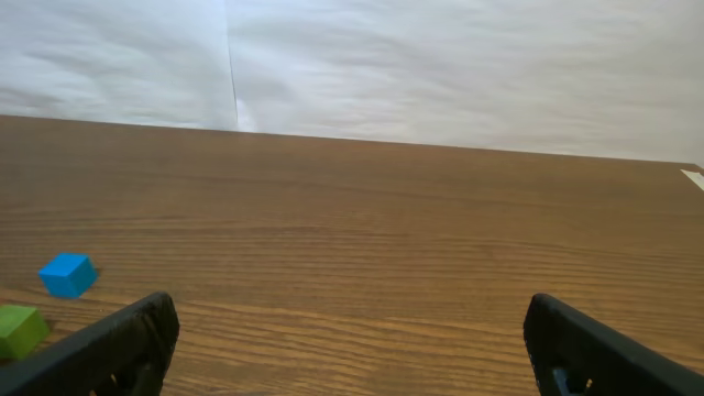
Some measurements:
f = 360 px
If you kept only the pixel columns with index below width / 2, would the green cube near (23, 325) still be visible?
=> yes
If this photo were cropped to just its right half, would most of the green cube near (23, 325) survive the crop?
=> no
